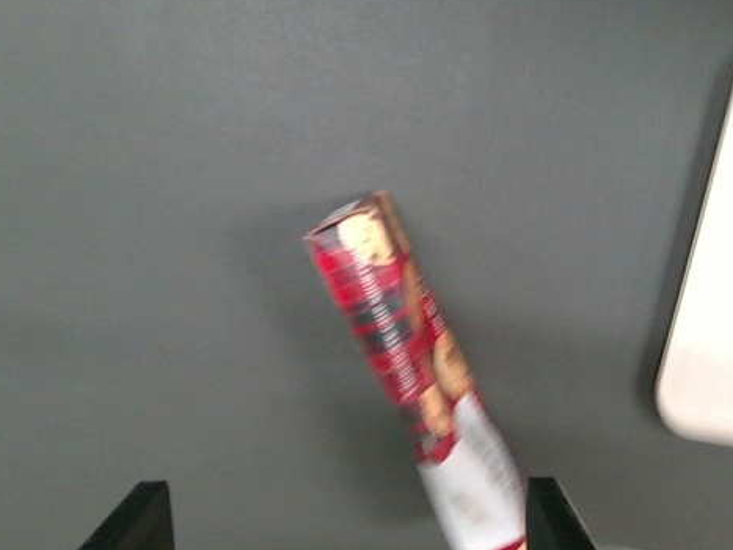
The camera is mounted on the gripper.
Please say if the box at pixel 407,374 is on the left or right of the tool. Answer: right
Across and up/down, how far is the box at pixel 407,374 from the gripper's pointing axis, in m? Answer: 0.023 m right and 0.025 m down
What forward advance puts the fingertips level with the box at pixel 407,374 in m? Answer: approximately 0.172 m
